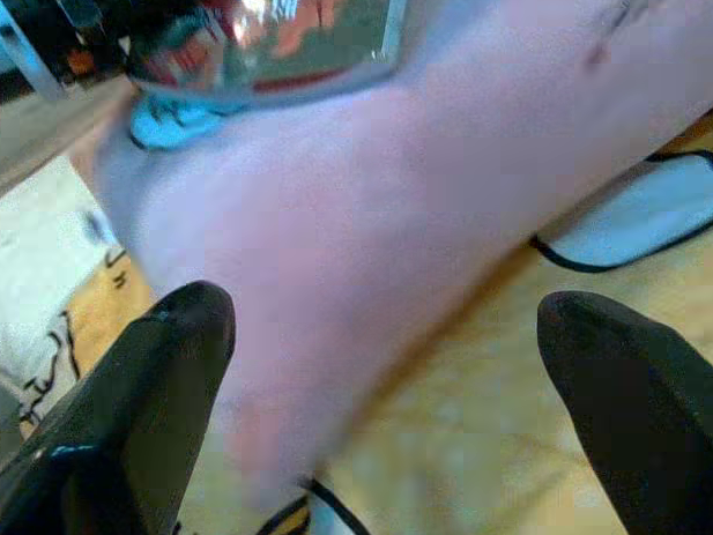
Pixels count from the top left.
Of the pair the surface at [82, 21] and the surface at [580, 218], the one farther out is the surface at [580, 218].
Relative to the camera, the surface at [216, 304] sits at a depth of 3.7 in.
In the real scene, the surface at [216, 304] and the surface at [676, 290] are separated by 8.7 in, point to point.
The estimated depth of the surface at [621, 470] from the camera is 3.1 in.
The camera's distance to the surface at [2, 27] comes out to 7.0 in.
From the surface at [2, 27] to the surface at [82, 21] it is 1.1 in.
